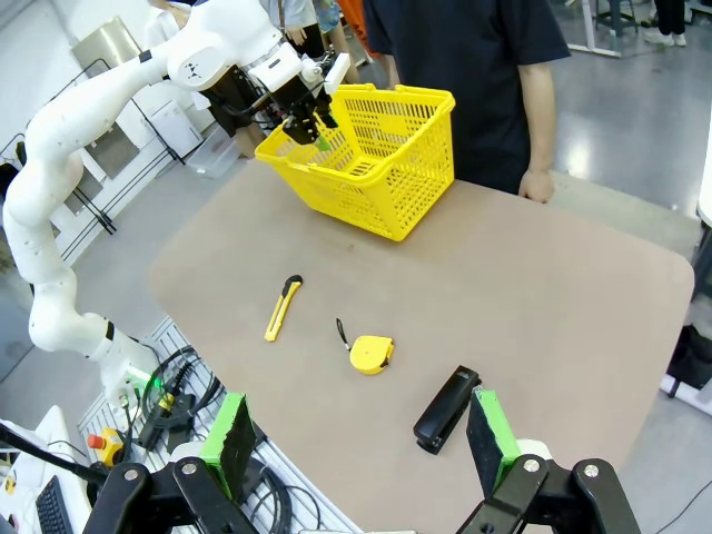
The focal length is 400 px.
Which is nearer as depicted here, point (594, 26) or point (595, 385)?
point (595, 385)

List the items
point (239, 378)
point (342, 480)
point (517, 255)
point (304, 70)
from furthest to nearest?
point (239, 378) > point (517, 255) > point (304, 70) > point (342, 480)

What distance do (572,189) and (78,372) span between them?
3.43m

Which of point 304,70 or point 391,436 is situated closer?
point 391,436

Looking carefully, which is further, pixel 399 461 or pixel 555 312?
pixel 555 312

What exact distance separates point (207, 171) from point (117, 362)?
9.083 ft

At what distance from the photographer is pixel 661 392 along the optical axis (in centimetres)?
109.6

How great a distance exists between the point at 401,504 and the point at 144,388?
0.77 metres

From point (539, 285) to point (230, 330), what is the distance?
575 mm

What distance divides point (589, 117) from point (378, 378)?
2402mm

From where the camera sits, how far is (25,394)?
8.592 ft

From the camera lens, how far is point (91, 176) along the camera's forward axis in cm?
339.3

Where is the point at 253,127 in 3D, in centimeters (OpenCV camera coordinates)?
(-67.0, -96.4, 244.6)

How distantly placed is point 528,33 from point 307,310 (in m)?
0.69

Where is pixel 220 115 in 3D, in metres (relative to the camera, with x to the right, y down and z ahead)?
(-0.816, -0.968, 2.209)

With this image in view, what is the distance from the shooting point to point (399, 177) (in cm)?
62.9

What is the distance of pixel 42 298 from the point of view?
2.309 feet

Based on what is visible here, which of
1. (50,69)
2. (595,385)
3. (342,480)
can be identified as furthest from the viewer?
(50,69)

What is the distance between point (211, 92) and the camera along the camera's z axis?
207.7cm

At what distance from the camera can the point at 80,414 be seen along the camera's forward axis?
2146mm

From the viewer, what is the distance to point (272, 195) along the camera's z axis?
102.7 cm

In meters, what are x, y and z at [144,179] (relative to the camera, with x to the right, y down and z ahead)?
(-2.269, -1.026, 3.824)

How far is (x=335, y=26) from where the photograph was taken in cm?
227.5
